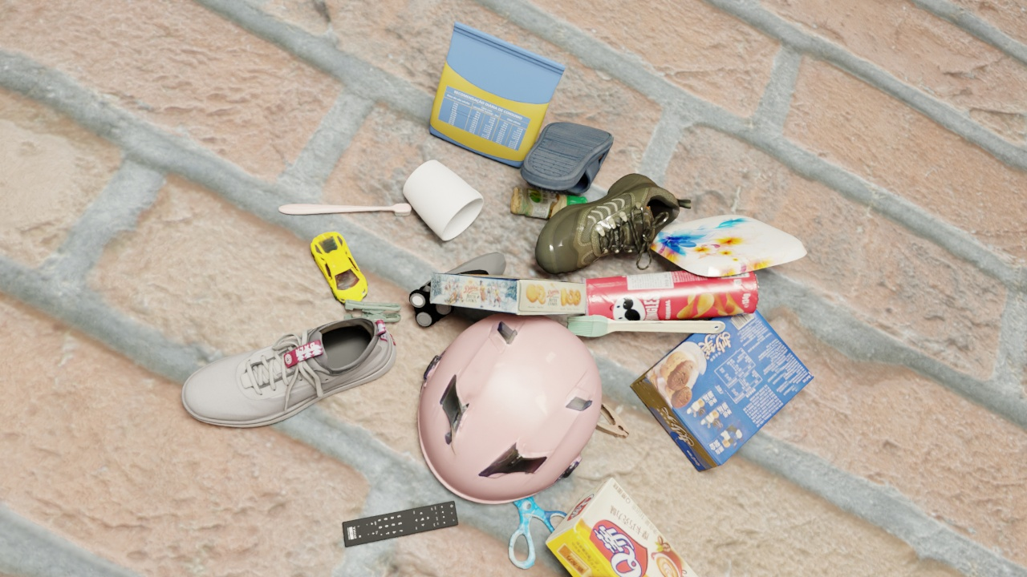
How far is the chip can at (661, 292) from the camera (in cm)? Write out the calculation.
Edges: (586, 297), (757, 293)
Actual size parallel to the image plane: about 23.7 cm
Size in pixels = sqrt((757 - 586)^2 + (297 - 293)^2) = 171 px
Focal length: about 740 px
Distance from the camera = focal length * actual size / size in pixels = 740 * 23.7 / 171 = 102.6 cm
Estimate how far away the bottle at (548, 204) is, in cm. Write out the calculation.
Edges: (513, 189), (587, 201)
Actual size parallel to the image plane: about 11.1 cm
Size in pixels = sqrt((587 - 513)^2 + (201 - 189)^2) = 75 px
Distance from the camera = focal length * actual size / size in pixels = 740 * 11.1 / 75 = 109.5 cm
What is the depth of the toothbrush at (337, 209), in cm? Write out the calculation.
Edges: (278, 209), (412, 209)
Actual size parallel to the image plane: about 18.7 cm
Size in pixels = 412 - 278 = 134 px
Distance from the camera = focal length * actual size / size in pixels = 740 * 18.7 / 134 = 103.3 cm
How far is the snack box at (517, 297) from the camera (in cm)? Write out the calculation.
Edges: (430, 289), (586, 302)
Actual size parallel to the image plane: about 19.8 cm
Size in pixels = sqrt((586 - 430)^2 + (302 - 289)^2) = 157 px
Distance from the camera = focal length * actual size / size in pixels = 740 * 19.8 / 157 = 93.3 cm
